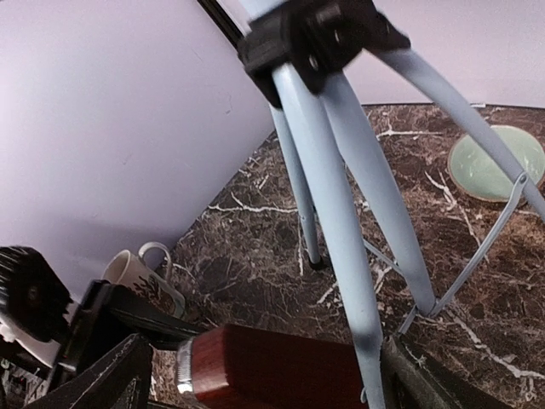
Of the two, the cream mug at [140, 274] and the metronome at [281, 371], which is closest to the camera?
Answer:
metronome
Is the spot at [447, 283] or the spot at [255, 221] the nearer one?
Answer:
spot at [447, 283]
Work out how far the spot at [173, 362] is from the camera's viewpoint. Give it in cm. Number only.
Answer:
40.9
Of the spot at [348, 219] and the spot at [435, 319], which one is farther from the camera?
Answer:
spot at [435, 319]
Need depth of the spot at [450, 189] from the camera. Give it in cm. Number only.
Answer:
33.0
